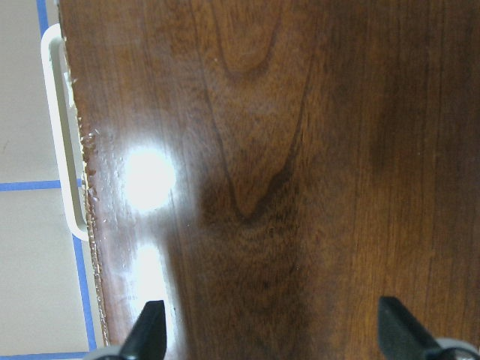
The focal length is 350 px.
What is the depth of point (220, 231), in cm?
22.6
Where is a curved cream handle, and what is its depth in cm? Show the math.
Pixel: (52, 40)
Endpoints: (49, 27), (76, 236)
Apparent size = sqrt((76 - 49)^2 + (236 - 27)^2) = 211 px
Real size: about 16.0 cm
Depth = focal length * real size / apparent size = 350 * 16.0 / 211 = 26.5 cm
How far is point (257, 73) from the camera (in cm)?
20.9
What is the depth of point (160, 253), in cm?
22.7
